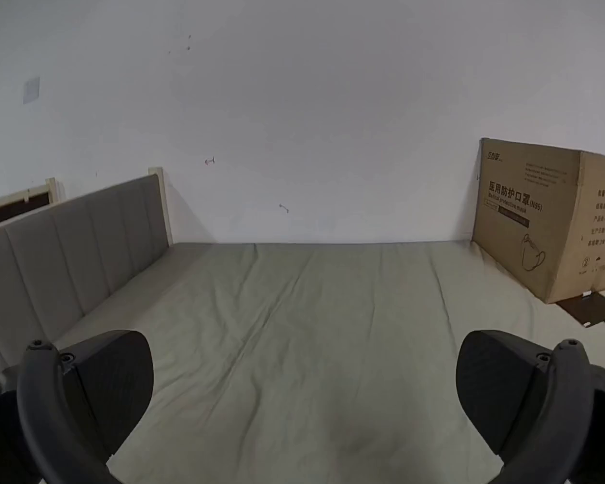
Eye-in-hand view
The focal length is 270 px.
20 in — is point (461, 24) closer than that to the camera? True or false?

false

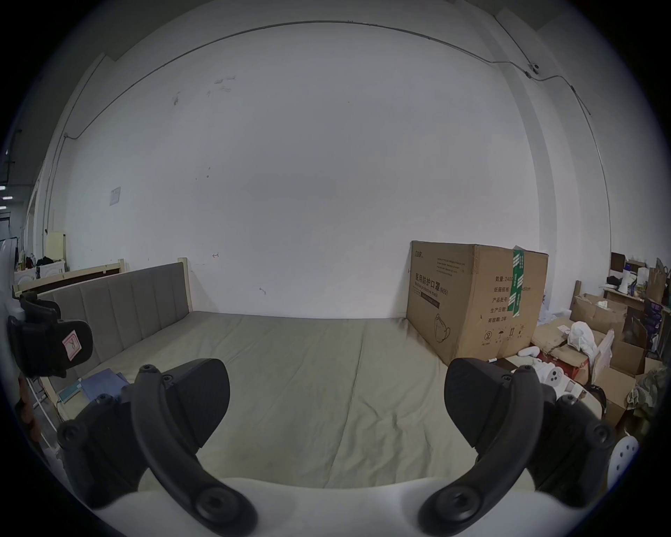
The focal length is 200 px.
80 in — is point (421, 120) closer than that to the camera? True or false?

true

